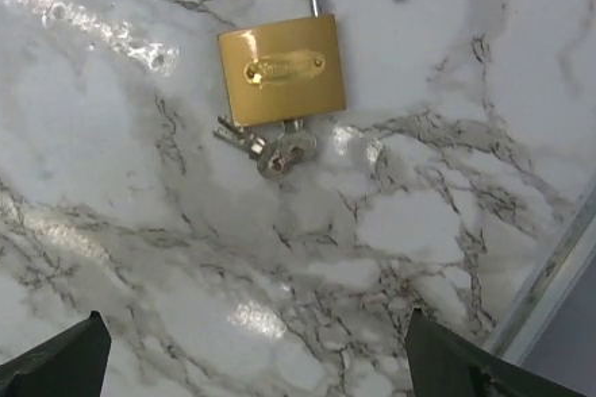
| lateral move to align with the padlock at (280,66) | Right: 0.9 cm |
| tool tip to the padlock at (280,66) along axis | 15.3 cm |
